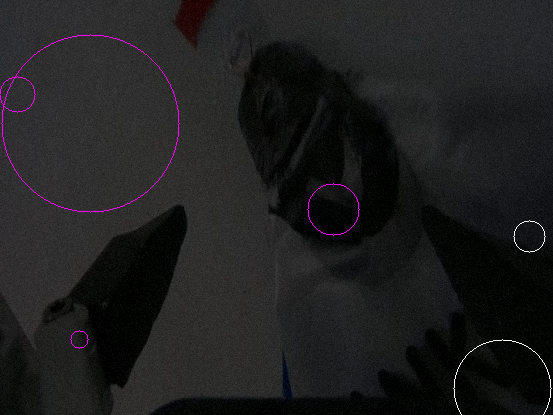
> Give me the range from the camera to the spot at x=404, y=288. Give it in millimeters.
Somewhere near 144 mm.
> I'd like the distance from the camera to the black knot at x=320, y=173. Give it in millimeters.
Approximately 152 mm.
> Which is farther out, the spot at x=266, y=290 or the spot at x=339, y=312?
The more distant is the spot at x=266, y=290.
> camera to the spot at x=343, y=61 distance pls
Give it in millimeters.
Estimated at 165 mm.
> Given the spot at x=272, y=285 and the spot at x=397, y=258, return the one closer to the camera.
The spot at x=397, y=258 is closer to the camera.
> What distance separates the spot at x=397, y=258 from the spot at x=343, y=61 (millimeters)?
About 90 mm, straight-line.
